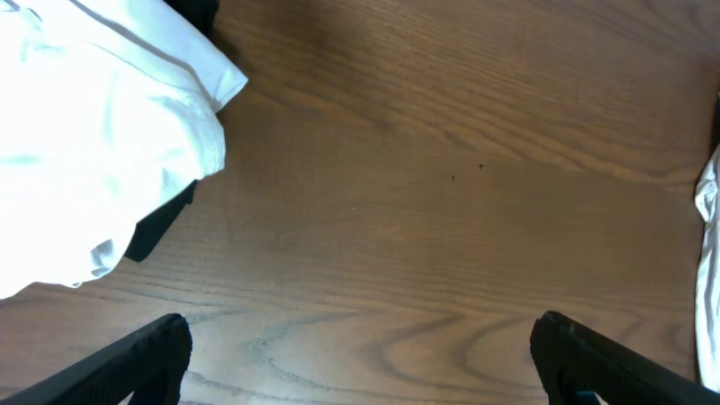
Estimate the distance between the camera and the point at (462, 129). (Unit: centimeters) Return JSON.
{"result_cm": 39.5}
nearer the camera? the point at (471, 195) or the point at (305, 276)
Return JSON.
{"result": "point at (305, 276)"}
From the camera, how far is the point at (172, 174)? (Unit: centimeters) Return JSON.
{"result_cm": 22.7}
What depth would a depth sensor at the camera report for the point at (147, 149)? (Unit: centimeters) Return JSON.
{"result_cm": 22.0}
